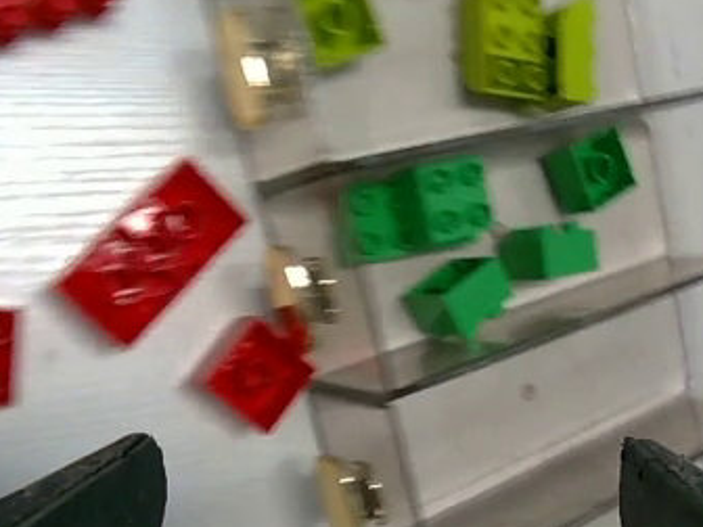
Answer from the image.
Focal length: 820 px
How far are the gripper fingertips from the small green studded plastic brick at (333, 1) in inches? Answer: 8.8 inches
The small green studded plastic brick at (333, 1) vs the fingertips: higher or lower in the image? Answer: higher
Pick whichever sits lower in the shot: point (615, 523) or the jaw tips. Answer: point (615, 523)
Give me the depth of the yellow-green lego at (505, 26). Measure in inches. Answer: 13.8 inches
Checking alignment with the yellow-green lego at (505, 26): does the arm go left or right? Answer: right
